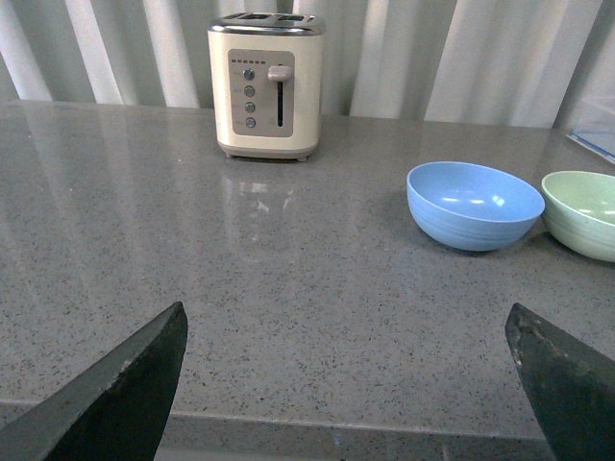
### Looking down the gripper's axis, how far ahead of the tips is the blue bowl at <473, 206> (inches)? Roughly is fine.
Approximately 12 in.

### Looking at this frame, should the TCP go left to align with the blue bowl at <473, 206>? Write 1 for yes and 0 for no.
0

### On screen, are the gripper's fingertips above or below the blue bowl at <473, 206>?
Below.

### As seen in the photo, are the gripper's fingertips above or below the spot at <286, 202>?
Below.

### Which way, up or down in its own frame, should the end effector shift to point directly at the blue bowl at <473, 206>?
Down.

